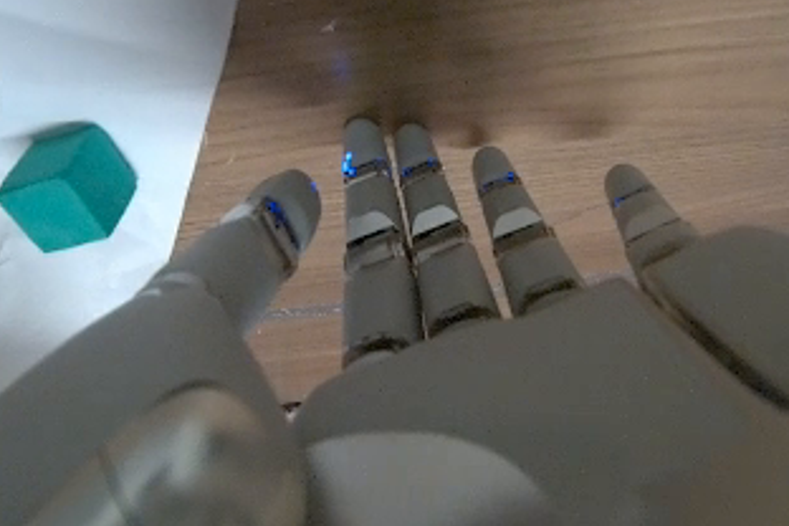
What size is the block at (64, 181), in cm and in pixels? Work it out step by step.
True span ~ 3.5 cm
Edges: (28, 145), (114, 231)
Span in pixels = sqrt((114 - 28)**2 + (231 - 145)**2) = 122 px
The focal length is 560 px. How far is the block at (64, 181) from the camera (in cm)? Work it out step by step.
Distance = focal length * true span / span in pixels = 560 * 3.5 / 122 = 16.1 cm
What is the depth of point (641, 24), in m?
0.167
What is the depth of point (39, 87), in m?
0.157
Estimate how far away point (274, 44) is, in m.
0.156
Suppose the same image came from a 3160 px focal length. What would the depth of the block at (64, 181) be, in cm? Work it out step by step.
Distance = focal length * true span / span in pixels = 3160 * 3.5 / 122 = 90.7 cm
